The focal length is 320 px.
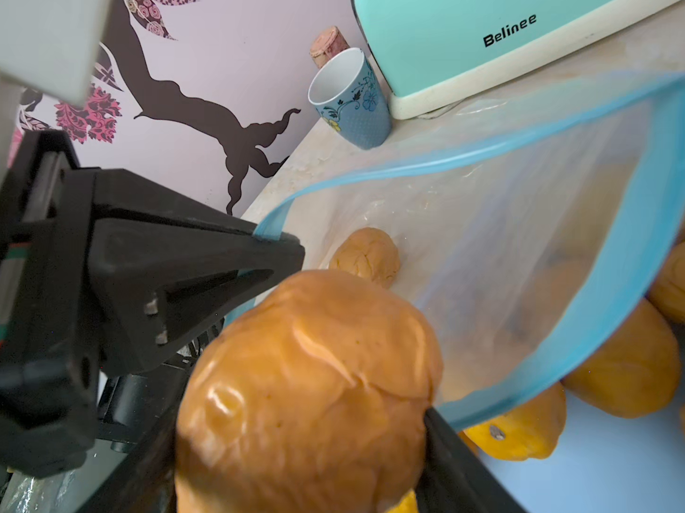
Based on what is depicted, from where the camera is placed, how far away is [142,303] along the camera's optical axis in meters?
0.10

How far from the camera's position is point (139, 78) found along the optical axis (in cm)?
42.4

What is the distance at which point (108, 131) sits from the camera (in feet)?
1.43

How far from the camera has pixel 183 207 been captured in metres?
0.11

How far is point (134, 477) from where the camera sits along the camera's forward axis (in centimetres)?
6.5

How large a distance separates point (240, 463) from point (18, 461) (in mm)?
70

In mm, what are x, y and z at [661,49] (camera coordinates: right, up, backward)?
(266, 165, -300)

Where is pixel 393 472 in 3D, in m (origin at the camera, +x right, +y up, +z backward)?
(0.011, -0.047, -0.078)

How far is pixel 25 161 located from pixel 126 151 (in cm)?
45.3

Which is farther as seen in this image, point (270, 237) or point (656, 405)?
point (656, 405)

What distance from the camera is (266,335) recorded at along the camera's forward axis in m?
0.08

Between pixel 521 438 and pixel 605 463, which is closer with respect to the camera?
pixel 521 438

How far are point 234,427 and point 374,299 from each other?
0.152 ft

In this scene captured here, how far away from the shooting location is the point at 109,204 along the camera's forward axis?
98 mm

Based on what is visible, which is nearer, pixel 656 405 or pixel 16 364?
pixel 16 364

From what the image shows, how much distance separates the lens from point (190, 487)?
0.234 ft

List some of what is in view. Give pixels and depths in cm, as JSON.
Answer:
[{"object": "held potato", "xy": [308, 388], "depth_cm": 7.5}, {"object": "bagged potato", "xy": [366, 255], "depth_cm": 26.7}]

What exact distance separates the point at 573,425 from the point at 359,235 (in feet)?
0.61
